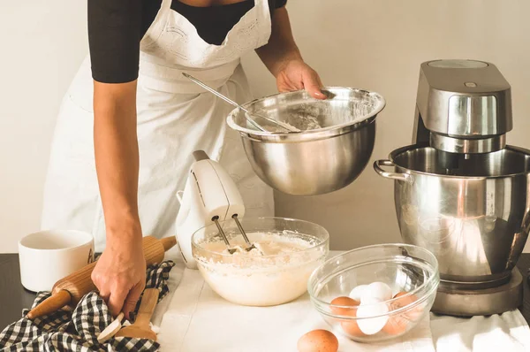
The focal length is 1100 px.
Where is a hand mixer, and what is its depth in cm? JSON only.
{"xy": [208, 204], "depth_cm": 195.5}
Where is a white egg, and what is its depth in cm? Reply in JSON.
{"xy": [369, 312], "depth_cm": 168.8}
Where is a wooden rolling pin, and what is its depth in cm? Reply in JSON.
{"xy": [86, 284], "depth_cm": 184.1}
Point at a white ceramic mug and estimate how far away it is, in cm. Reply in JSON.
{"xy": [52, 256], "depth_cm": 188.8}
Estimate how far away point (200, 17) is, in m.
2.038
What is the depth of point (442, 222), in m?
1.792
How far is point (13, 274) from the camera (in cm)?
203.1
